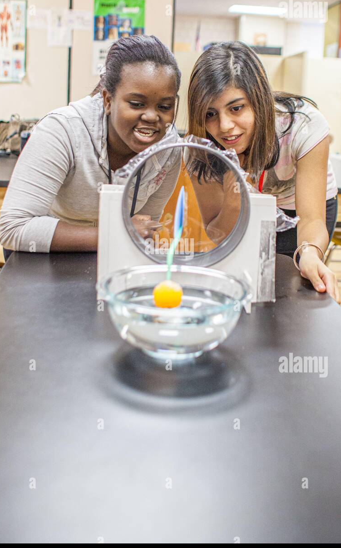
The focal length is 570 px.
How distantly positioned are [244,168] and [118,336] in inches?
28.5

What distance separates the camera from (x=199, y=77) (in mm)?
1260

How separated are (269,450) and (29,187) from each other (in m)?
0.84

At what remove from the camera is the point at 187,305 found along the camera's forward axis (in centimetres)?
80

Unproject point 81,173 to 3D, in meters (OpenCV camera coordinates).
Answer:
(-0.20, -0.23, 1.30)

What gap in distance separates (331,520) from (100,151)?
100cm

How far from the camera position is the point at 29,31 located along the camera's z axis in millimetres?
4331

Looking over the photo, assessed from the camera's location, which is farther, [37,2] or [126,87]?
[37,2]

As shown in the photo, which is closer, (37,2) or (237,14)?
(37,2)

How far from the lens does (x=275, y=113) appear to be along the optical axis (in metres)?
1.35

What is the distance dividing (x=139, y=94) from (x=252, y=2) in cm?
773

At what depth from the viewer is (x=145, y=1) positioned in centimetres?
422

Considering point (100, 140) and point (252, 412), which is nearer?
point (252, 412)

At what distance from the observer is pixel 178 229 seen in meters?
0.85

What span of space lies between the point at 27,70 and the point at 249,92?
3.60 metres

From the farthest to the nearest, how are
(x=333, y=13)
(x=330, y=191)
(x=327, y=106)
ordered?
(x=333, y=13) → (x=327, y=106) → (x=330, y=191)

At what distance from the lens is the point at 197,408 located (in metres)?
0.60

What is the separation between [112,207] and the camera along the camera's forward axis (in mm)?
882

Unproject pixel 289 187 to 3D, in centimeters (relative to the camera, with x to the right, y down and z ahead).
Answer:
(33, -24, 156)

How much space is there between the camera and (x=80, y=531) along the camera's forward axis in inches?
17.1

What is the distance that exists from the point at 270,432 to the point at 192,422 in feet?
0.25

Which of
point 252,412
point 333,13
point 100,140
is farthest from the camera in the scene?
point 333,13

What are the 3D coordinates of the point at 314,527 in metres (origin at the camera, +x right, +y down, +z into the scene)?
(0.11, 0.20, 0.45)
